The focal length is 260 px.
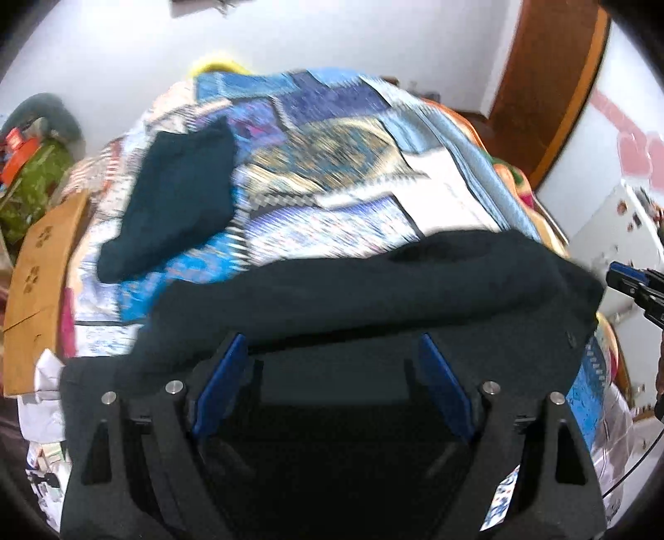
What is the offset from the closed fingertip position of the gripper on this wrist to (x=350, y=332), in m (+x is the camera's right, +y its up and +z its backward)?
(0.010, 0.001, -0.004)

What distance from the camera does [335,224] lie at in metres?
0.246

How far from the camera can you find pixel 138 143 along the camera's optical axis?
0.400 meters

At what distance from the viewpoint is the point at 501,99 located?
140.1 centimetres

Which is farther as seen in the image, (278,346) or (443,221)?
(443,221)

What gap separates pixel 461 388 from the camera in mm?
70

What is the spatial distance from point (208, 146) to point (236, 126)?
11.3 centimetres

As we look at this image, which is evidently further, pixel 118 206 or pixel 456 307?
pixel 118 206

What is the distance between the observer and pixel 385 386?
4.48 inches

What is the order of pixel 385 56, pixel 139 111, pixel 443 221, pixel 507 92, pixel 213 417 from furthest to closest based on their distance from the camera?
1. pixel 507 92
2. pixel 385 56
3. pixel 139 111
4. pixel 443 221
5. pixel 213 417

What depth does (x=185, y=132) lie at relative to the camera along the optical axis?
422 millimetres

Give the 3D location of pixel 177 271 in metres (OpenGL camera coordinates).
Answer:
(-0.191, -0.003, -0.274)

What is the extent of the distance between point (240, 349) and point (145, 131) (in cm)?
61.2

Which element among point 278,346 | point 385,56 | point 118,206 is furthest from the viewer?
point 385,56

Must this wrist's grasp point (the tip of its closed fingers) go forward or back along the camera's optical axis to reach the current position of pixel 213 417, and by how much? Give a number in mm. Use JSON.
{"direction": "back", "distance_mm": 63}

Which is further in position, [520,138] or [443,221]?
[520,138]

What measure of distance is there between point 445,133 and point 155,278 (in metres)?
0.533

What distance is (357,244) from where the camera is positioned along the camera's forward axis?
229 millimetres

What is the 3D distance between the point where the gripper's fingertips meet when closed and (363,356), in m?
0.020

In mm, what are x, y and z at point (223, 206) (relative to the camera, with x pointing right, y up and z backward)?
(-125, 71, -268)

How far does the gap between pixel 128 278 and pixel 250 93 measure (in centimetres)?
48.2

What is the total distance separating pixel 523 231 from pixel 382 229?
25.2cm

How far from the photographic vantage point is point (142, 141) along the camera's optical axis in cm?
39.9

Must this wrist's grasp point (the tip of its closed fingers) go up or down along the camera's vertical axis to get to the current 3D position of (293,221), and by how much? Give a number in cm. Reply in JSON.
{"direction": "up", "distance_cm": 8.1}

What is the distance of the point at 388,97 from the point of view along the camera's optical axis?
0.424 metres

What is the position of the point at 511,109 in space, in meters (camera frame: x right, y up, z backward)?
(1.421, 1.264, -1.353)

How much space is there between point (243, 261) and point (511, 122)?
225.1cm
